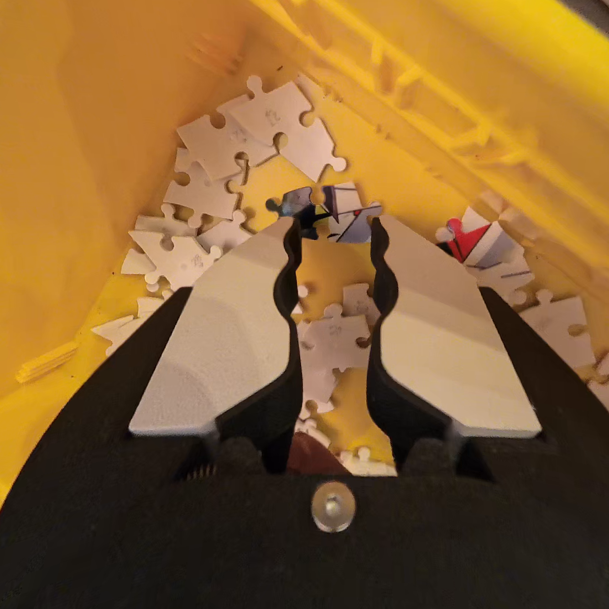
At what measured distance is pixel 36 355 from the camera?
176 mm

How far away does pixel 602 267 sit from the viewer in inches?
3.27

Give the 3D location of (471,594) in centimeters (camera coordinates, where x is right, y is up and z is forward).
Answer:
(1.9, -3.2, 4.5)

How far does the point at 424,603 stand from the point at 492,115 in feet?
0.214

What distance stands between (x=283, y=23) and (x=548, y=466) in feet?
0.344

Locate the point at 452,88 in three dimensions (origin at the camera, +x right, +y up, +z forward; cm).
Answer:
(2.4, 3.5, 5.4)

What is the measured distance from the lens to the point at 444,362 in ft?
0.241

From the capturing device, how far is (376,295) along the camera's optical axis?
0.108 meters

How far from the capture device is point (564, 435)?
61mm

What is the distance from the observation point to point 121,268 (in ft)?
0.566

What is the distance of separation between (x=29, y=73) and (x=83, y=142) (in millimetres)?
26

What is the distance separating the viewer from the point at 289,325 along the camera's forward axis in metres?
0.086

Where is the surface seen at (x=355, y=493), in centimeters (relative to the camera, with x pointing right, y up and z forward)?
(0.7, -2.5, 5.4)

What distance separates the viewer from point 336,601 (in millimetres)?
46

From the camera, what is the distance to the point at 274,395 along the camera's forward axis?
0.073m
